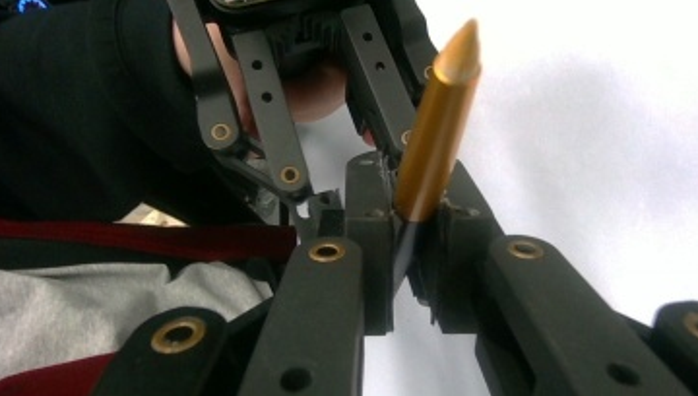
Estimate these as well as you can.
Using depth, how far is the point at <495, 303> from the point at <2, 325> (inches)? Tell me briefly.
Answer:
Approximately 11.4 in.
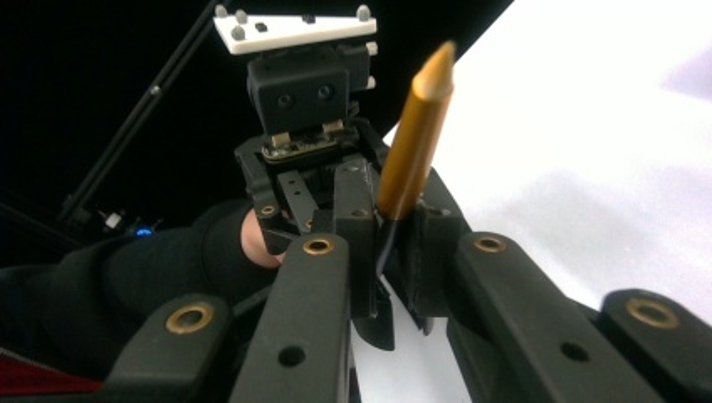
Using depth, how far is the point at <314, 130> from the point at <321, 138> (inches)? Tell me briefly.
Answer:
Approximately 0.3 in.
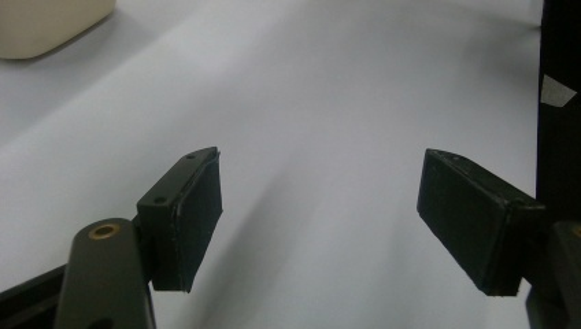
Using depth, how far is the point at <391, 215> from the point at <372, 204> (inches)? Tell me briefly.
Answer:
Approximately 0.5 in.
